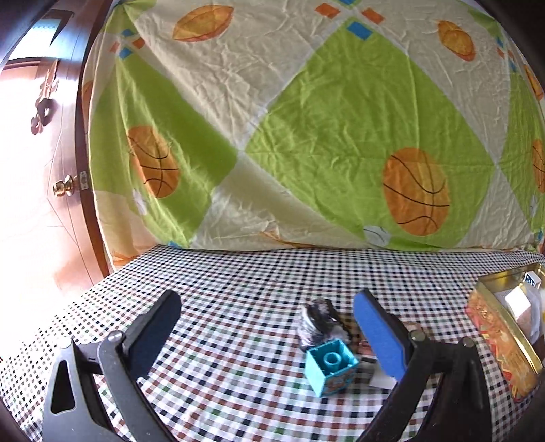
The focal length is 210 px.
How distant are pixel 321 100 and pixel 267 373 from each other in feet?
1.222

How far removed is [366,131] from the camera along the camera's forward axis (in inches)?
10.96

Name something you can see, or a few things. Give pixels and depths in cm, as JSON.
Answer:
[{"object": "teal toy brick", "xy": [329, 367], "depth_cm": 13.0}, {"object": "bench", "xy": [238, 279], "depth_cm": 33.2}]

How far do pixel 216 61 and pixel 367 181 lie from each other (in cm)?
34.4

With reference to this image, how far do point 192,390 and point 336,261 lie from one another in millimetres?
304

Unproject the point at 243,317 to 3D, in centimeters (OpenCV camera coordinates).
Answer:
(-2.9, 10.7, 24.7)

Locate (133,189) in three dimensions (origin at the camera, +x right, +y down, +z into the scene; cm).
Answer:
(-31.2, -10.2, 41.1)

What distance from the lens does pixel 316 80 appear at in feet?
0.866

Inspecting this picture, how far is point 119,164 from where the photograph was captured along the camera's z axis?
0.400 metres

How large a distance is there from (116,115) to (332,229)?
564 millimetres

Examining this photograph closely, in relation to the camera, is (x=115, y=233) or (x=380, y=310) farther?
(x=115, y=233)

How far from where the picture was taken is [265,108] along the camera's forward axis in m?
0.299

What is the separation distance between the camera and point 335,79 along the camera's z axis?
256mm

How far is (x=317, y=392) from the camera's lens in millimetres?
133

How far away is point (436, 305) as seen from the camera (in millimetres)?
208

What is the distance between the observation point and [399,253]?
361 millimetres

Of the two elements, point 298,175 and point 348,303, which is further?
point 298,175

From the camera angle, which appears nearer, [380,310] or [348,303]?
[380,310]
